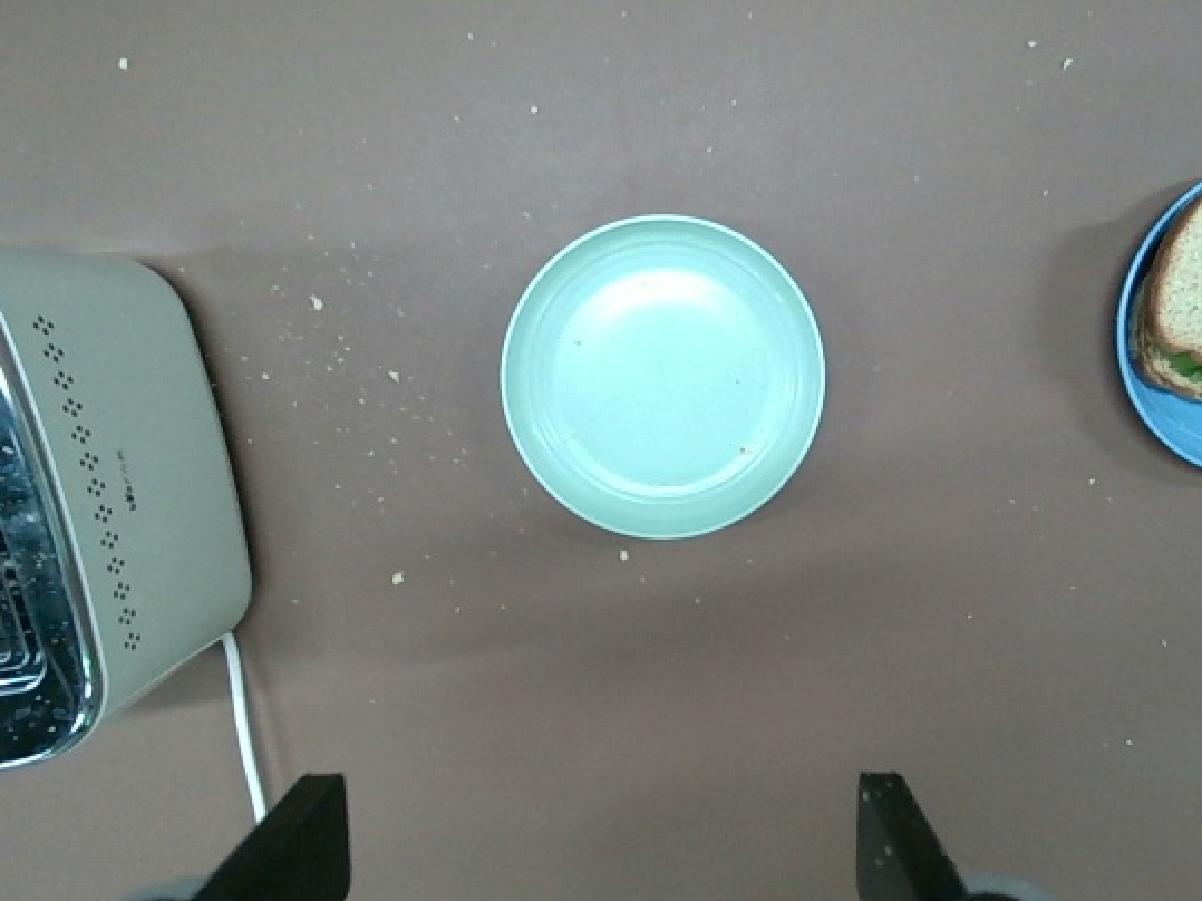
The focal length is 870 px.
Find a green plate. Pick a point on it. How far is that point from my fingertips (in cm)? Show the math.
Where the fingertips would meet: pixel (606, 791), depth: about 16.4 cm
Green plate: pixel (665, 375), depth: about 54.7 cm
Ahead = object depth - fingertip depth = 54.7 - 16.4 = 38.3 cm
Right of the fingertips: about 1.4 cm
Down from the fingertips: about -11.8 cm
Total distance = sqrt(ahead^2 + right^2 + down^2) = sqrt(38.3^2 + 1.4^2 + (-11.8)^2) = 40.1 cm
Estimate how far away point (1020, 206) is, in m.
0.54
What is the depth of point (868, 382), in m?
0.55
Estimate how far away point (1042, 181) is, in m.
0.53
